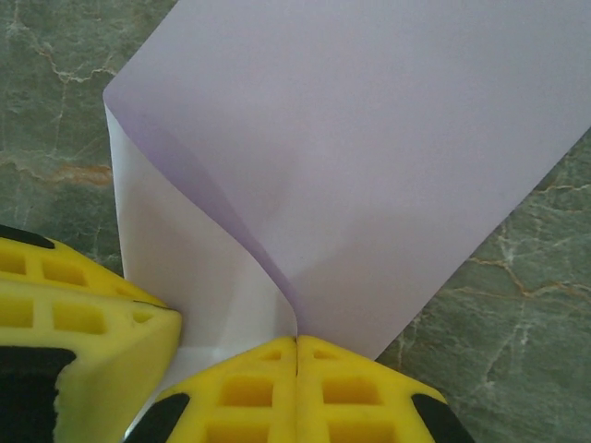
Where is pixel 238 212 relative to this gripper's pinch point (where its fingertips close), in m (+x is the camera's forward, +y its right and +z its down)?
(0.005, -0.017, -0.037)

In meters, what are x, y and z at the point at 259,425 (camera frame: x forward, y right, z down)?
(0.058, -0.007, 0.034)

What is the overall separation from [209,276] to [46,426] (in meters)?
0.046

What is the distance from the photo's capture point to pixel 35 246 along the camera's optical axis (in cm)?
8.7

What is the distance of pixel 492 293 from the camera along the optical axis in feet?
0.281

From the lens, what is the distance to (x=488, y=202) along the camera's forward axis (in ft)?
0.283

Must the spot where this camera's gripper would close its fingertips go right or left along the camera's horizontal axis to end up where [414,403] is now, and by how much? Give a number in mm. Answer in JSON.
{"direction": "right", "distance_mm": 19}

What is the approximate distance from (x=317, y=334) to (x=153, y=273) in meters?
0.049

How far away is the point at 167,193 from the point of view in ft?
0.334

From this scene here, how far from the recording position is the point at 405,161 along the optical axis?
9.0 centimetres

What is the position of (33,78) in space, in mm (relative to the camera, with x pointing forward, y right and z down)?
(112, -83, -44)

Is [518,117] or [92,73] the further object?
[92,73]

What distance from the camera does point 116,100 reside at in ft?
0.348

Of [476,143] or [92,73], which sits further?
[92,73]

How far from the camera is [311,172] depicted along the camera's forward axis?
0.310ft

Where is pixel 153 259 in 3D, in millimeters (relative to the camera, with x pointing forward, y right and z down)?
(102, -41, 12)

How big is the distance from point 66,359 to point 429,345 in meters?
0.077

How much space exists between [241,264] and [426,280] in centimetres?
4.8

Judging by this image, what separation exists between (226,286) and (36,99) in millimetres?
85

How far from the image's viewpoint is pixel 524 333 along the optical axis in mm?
84

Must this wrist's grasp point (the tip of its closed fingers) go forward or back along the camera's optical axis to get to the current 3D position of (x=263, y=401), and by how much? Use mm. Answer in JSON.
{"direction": "back", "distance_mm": 20}

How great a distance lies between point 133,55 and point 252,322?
0.277 feet

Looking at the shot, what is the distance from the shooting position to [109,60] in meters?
0.107

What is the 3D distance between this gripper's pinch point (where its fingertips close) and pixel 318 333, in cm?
0.7
